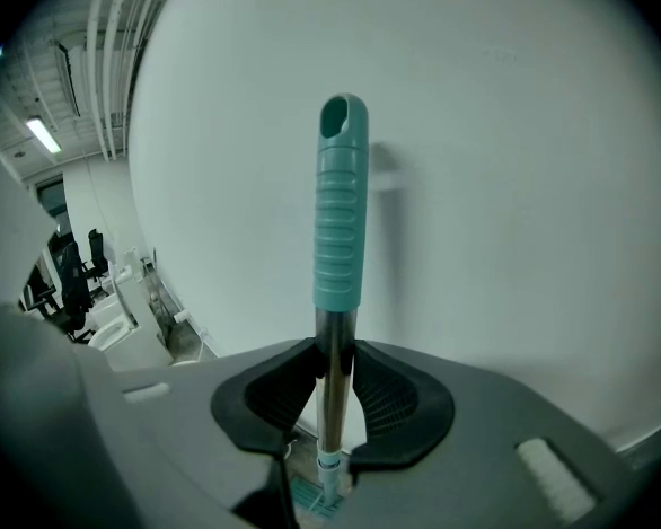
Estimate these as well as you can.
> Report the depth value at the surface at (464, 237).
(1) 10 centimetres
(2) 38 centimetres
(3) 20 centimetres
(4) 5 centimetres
1
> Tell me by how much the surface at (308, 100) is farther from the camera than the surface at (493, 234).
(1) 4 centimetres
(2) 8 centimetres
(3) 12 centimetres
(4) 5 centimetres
1
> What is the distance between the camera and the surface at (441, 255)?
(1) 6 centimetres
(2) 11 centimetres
2
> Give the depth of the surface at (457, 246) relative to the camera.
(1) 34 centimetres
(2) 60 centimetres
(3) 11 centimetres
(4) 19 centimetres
3
